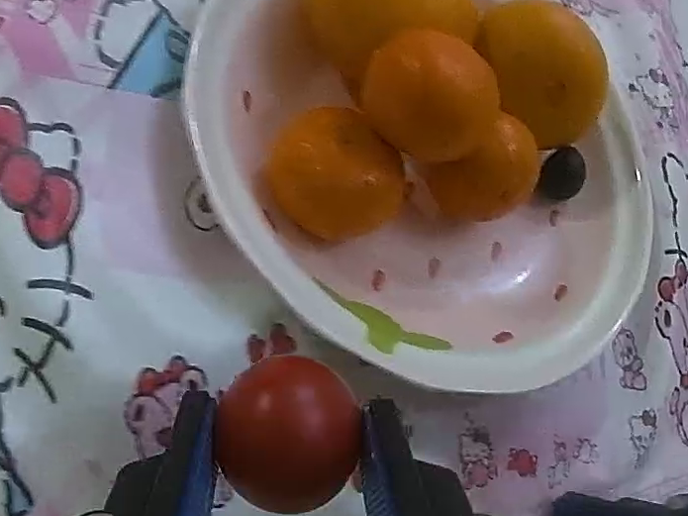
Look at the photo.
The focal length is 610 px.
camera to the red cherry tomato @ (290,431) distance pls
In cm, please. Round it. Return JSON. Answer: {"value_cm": 11}
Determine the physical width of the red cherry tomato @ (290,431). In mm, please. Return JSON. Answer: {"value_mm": 30}
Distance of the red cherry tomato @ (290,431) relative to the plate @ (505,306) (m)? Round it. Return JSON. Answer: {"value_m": 0.14}
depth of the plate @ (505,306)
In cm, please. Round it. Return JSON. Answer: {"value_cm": 22}
